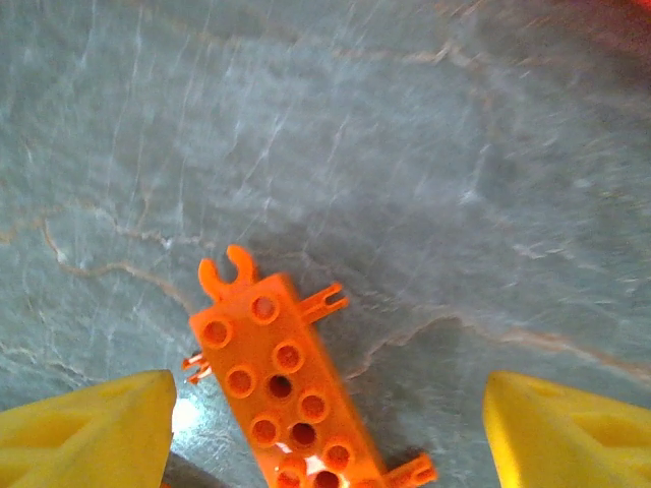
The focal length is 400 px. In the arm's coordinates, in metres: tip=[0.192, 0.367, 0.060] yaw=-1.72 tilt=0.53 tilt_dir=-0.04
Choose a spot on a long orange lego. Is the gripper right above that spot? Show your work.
Long orange lego: at (280, 386)
Going straight down, the gripper lands at: (338, 355)
Offset right in the picture ≈ -0.018 m
Offset up in the picture ≈ -0.009 m
Picture right, in the arm's axes = (cos(yaw), sin(yaw)) = (cos(-1.72), sin(-1.72)) = (-0.149, -0.989)
Picture up, in the arm's axes = (-sin(yaw), cos(yaw)) = (0.989, -0.149)
Move = offset right × picture right + offset up × picture up = -0.018 × (-0.149, -0.989) + (-0.009) × (0.989, -0.149) = (-0.006, 0.019) m
Goal = tip + move = (0.192, 0.367) + (-0.006, 0.019) = (0.186, 0.386) m
Distance to move = √((-0.006)² + 0.019²) = 0.01992 m
Lined up (within 0.02 m)? 0.01992 < 0.02, so yes
